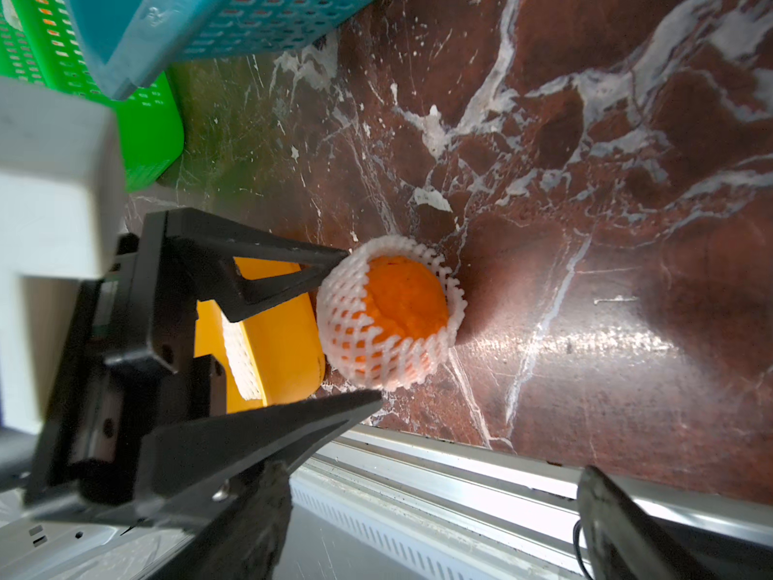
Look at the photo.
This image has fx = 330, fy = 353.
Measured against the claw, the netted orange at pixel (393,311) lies left.
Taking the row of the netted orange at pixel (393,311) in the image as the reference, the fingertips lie below it.
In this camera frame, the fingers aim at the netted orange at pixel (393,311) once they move up.
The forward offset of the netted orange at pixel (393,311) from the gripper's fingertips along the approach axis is 6.8 centimetres.
